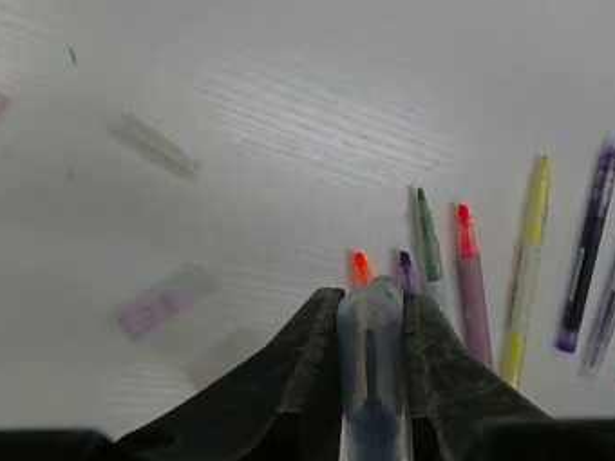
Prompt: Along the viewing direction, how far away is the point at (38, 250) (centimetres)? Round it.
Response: It's 27cm away.

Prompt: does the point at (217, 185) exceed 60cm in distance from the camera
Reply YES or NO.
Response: NO.

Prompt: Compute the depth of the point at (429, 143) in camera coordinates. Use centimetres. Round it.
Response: Roughly 33cm.

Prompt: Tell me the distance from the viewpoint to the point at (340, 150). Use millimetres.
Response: About 310mm from the camera.

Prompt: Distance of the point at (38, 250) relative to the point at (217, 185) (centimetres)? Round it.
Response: Roughly 7cm.

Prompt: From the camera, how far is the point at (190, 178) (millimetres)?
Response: 289mm or so.

